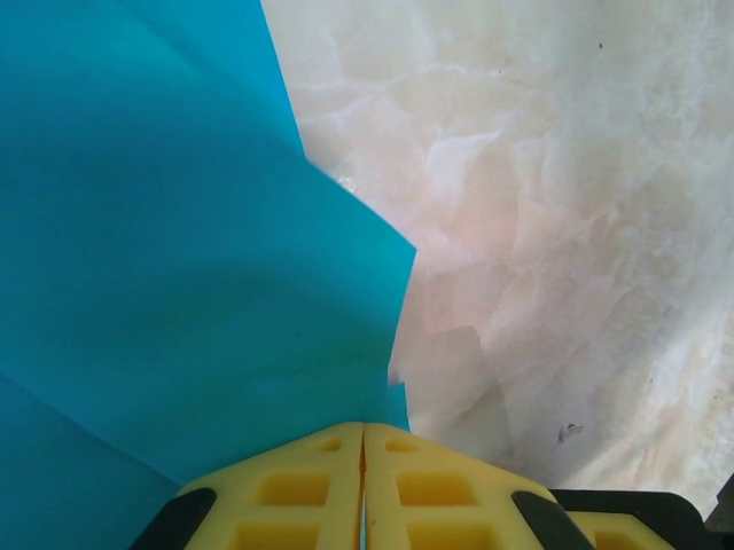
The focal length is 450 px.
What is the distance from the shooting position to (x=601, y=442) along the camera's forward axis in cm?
16.4

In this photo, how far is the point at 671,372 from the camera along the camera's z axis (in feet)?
0.62

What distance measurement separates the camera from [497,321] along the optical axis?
0.371ft

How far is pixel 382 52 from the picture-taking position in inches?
3.09

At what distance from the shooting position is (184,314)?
6.7cm

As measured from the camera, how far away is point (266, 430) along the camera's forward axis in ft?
0.26

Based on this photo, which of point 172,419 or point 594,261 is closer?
point 172,419

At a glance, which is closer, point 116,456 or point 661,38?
point 116,456

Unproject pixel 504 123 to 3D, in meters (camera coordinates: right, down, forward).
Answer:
(0.032, -0.034, 0.099)

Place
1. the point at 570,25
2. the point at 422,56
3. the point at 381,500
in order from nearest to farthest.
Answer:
1. the point at 381,500
2. the point at 422,56
3. the point at 570,25

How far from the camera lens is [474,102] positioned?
0.305 feet

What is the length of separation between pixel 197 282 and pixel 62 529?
3.9 cm

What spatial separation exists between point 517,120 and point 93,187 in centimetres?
8.6

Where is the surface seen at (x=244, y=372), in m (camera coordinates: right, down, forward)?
(-0.019, 0.016, 0.074)

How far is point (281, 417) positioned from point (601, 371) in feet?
0.39

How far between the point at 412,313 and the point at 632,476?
160 millimetres

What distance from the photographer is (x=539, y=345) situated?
0.415 ft
